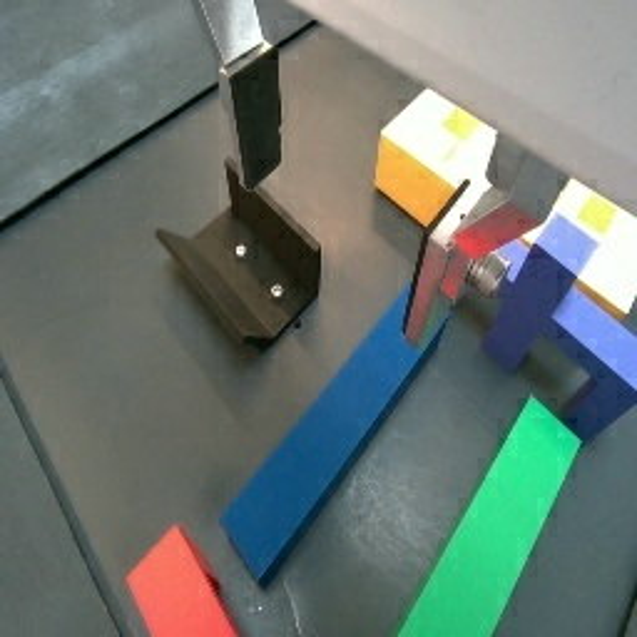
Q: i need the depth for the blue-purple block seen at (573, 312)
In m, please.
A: 0.265
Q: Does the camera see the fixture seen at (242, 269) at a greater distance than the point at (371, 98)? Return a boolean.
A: False
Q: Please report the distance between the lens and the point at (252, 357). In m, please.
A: 0.328
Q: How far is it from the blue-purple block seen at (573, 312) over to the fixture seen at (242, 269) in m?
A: 0.264
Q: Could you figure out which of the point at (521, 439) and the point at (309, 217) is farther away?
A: point at (309, 217)
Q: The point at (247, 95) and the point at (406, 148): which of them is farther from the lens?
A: point at (406, 148)
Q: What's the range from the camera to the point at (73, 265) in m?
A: 0.370
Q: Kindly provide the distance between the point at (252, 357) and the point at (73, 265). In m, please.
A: 0.194
